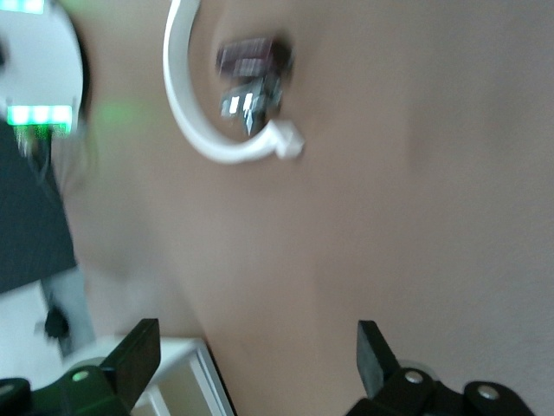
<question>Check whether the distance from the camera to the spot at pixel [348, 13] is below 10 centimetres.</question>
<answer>No.</answer>
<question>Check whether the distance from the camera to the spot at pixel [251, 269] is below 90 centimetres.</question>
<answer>Yes.</answer>
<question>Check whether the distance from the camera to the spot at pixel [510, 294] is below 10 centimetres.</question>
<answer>No.</answer>
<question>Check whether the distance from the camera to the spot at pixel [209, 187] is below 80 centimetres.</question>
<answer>Yes.</answer>
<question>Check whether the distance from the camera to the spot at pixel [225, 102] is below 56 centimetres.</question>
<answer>Yes.</answer>
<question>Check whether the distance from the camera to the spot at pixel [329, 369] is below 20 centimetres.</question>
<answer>No.</answer>
